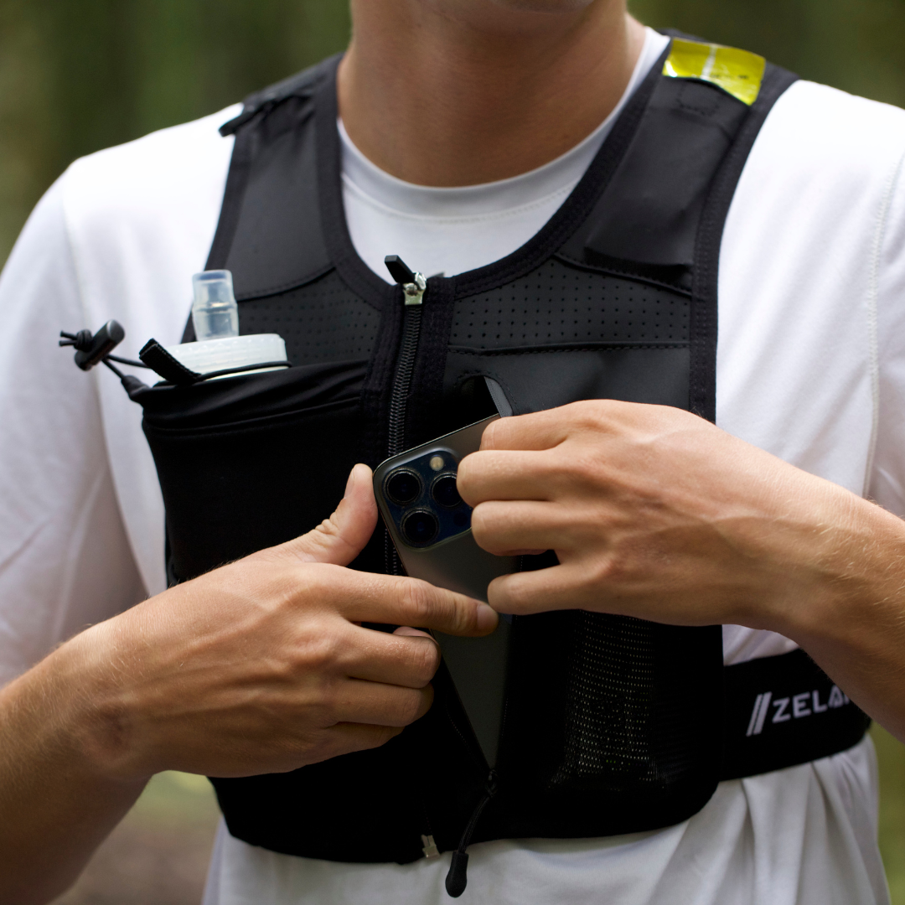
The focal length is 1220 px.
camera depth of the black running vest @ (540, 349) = 0.513 metres
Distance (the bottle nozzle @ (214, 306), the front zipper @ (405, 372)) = 0.095 metres
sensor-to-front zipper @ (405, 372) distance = 0.516 metres
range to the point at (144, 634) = 0.498 metres
